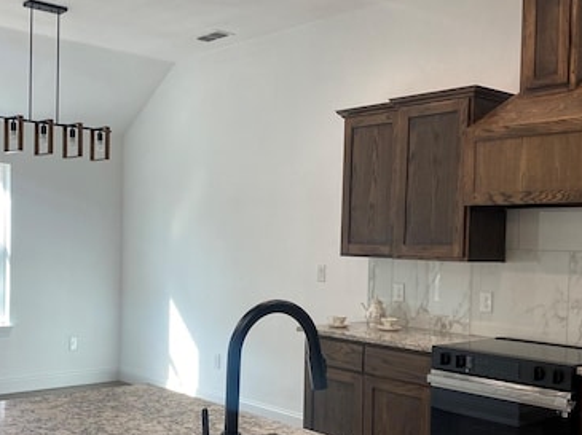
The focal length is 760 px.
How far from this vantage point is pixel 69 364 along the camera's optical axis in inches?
270

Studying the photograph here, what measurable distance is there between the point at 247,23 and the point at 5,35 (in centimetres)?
179

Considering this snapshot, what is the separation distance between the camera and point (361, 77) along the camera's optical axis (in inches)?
194

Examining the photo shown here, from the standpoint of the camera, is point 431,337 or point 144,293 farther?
point 144,293

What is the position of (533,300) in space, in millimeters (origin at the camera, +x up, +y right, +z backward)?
(-429, 1246, -3925)

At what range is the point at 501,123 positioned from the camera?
12.2ft

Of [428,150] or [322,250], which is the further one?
[322,250]

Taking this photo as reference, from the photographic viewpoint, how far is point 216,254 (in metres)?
6.00

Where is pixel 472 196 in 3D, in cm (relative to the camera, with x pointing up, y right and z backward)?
(10, 90, -379)

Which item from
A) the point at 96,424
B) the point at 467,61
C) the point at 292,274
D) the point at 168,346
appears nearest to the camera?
the point at 96,424

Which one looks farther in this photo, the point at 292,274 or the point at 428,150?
the point at 292,274

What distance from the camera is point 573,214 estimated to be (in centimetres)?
378

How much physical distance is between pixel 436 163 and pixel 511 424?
1411 mm

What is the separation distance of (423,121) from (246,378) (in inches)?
98.3

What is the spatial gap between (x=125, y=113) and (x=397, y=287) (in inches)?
136

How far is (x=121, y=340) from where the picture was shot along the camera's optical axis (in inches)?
283

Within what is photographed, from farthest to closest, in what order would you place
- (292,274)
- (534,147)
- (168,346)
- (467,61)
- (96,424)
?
1. (168,346)
2. (292,274)
3. (467,61)
4. (534,147)
5. (96,424)

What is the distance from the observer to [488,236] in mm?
3959

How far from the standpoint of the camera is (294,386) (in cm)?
519

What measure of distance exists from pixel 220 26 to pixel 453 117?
212cm

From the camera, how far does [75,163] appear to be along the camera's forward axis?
690cm

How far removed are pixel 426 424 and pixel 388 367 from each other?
13.8 inches

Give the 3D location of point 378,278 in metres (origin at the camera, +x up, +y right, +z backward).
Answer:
(-0.38, 0.54, -4.68)
